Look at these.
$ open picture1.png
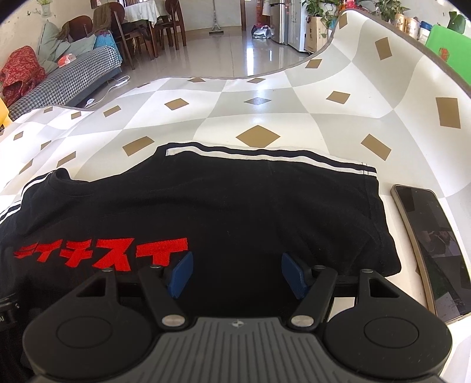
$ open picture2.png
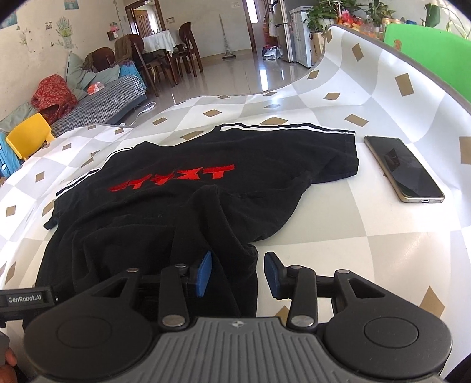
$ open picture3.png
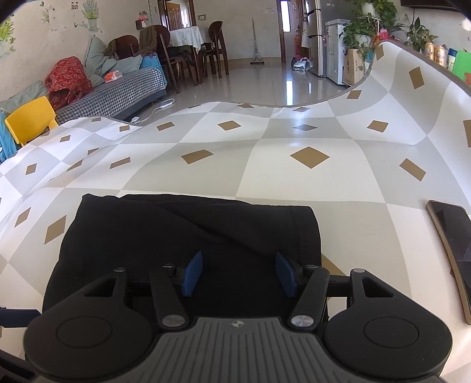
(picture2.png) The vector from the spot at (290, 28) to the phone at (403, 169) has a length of 2818 millimetres.
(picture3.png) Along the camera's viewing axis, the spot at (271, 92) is 1869 millimetres out.
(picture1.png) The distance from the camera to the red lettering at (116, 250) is 151 millimetres.
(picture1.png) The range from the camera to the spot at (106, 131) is 375 millimetres.
